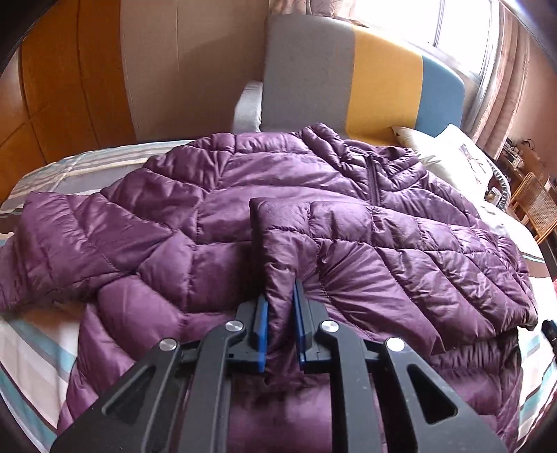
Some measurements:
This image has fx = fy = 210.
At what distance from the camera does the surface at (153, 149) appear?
~26.2 centimeters
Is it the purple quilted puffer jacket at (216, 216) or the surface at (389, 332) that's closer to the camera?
the surface at (389, 332)
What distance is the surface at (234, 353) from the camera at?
~6.6 centimeters
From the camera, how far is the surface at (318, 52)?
~61.9 centimeters
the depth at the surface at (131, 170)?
~22.9 centimeters
